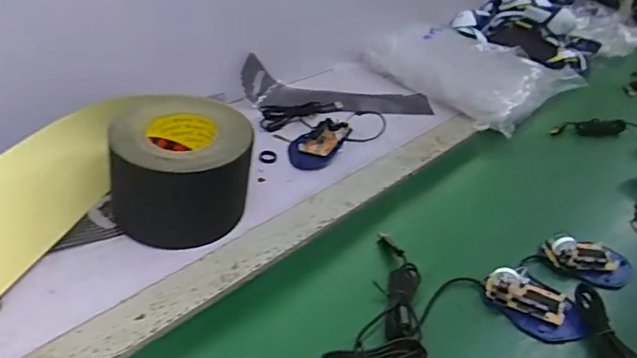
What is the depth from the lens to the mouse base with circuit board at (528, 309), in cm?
55.3
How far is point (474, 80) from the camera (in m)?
0.99
